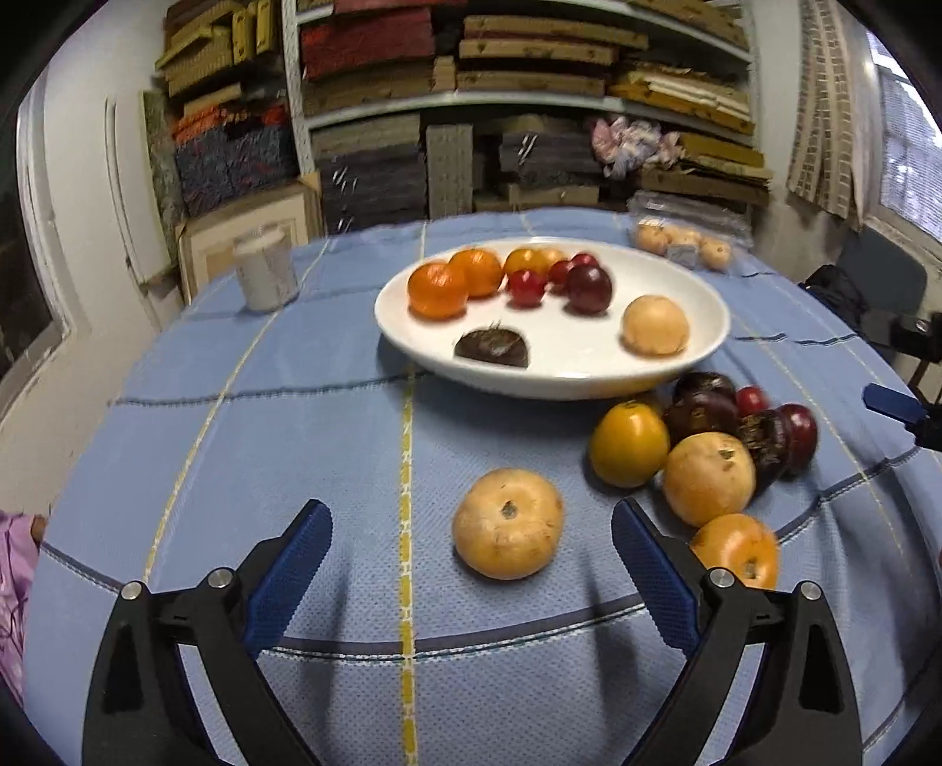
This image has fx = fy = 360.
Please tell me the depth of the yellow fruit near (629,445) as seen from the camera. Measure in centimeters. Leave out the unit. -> 14.4
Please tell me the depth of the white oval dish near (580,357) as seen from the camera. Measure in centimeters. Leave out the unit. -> 22.1
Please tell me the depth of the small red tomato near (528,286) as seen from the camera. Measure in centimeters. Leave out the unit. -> 26.7
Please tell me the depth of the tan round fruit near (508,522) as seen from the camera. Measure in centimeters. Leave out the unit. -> 12.7
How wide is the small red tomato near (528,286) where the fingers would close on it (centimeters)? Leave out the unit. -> 2.9
